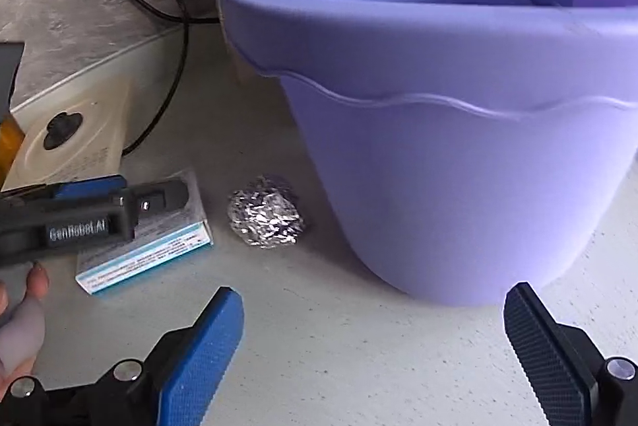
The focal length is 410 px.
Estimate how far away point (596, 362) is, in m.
0.07
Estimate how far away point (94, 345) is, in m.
0.20
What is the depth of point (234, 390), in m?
0.18
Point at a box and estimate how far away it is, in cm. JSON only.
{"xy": [155, 249], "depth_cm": 22.8}
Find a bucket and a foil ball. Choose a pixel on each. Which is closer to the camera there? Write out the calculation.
Bucket: pixel (465, 150), depth ≈ 9.9 cm
Foil ball: pixel (267, 222), depth ≈ 22.4 cm
Comparison: 9.9 < 22.4
Closer: bucket
